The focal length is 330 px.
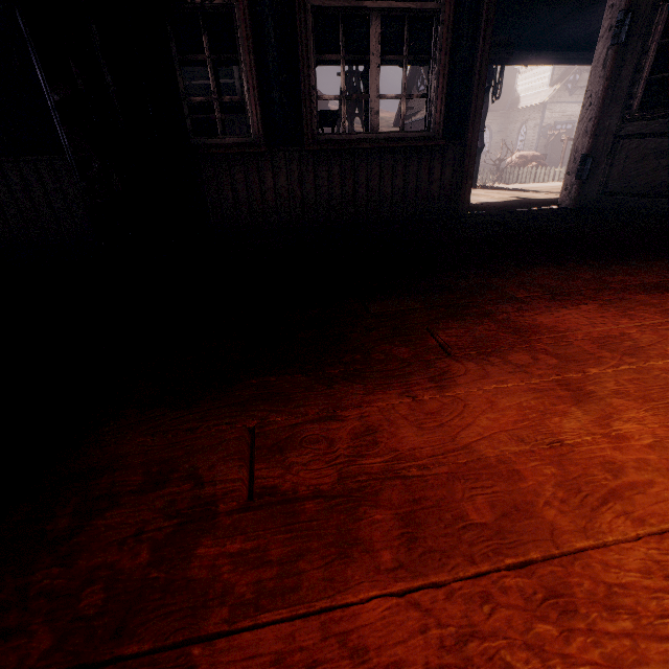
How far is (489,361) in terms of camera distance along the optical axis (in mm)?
1234

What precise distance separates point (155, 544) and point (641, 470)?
3.60 feet

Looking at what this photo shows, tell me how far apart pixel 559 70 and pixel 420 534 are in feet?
113

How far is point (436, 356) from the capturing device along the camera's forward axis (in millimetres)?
1274

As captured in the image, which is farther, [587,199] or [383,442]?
[587,199]

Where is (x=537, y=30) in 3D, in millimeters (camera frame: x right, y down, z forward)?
(3965, -5922, 6523)

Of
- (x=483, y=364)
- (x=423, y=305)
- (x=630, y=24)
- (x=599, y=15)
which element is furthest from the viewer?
(x=599, y=15)

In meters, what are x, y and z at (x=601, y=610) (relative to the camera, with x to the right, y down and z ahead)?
(0.44, 0.45, 0.55)

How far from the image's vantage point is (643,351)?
125cm

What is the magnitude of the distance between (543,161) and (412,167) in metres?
20.0

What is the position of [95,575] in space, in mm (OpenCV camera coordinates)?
(-449, 453, 629)

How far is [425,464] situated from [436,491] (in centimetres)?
8

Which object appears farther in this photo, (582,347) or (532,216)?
(532,216)

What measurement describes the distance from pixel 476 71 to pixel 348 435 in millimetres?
4366

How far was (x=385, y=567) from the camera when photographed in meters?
0.62

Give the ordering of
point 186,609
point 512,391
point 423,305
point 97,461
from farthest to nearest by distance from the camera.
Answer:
point 423,305 → point 512,391 → point 97,461 → point 186,609

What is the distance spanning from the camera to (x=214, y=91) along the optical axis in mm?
3354

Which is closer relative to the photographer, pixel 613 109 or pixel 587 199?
pixel 613 109

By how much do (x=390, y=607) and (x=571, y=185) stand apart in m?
5.59

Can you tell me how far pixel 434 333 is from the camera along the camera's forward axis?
4.73ft

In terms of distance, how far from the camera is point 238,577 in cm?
62

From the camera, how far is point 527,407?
1.00 metres

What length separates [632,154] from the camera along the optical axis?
385cm
